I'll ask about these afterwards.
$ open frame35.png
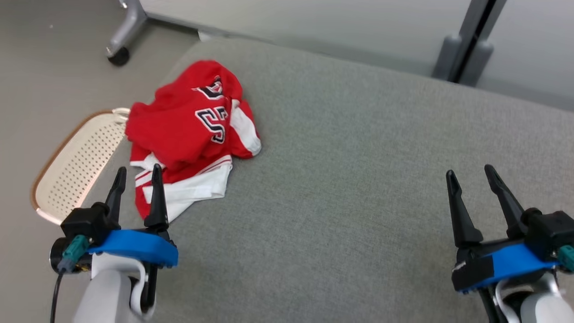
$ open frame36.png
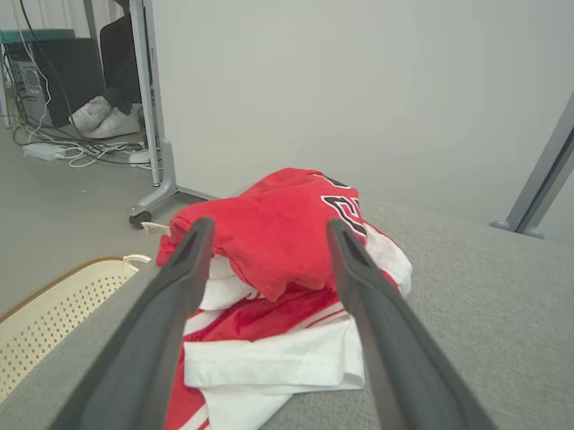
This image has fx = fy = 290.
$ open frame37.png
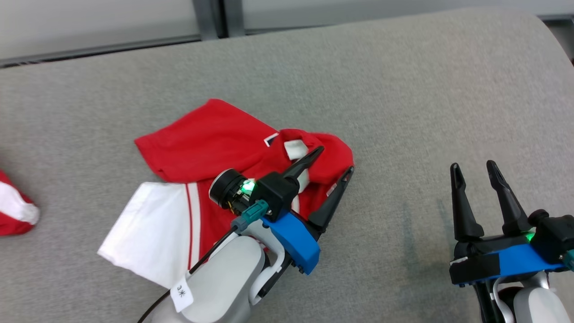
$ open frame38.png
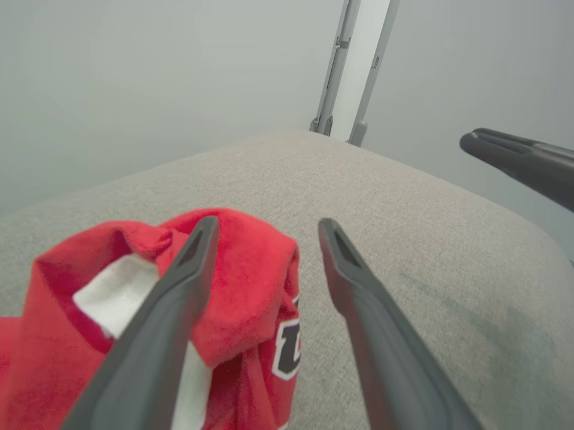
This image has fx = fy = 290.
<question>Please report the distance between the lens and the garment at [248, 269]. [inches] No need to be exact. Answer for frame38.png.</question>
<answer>approx. 5 in</answer>
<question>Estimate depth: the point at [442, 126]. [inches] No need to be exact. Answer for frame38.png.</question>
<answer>approx. 36 in</answer>
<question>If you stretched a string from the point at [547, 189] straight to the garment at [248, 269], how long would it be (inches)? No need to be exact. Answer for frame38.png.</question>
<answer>approx. 6 in</answer>
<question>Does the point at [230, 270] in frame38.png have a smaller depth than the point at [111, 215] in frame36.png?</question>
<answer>yes</answer>
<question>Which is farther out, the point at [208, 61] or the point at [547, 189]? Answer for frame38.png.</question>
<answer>the point at [208, 61]</answer>
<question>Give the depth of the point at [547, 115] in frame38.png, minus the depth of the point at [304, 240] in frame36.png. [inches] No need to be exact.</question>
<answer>21 in</answer>
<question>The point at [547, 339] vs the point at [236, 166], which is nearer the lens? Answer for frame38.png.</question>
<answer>the point at [547, 339]</answer>
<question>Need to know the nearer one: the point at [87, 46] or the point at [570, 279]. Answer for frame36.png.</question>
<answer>the point at [570, 279]</answer>
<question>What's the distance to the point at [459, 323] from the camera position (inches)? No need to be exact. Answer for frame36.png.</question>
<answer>approx. 10 in</answer>
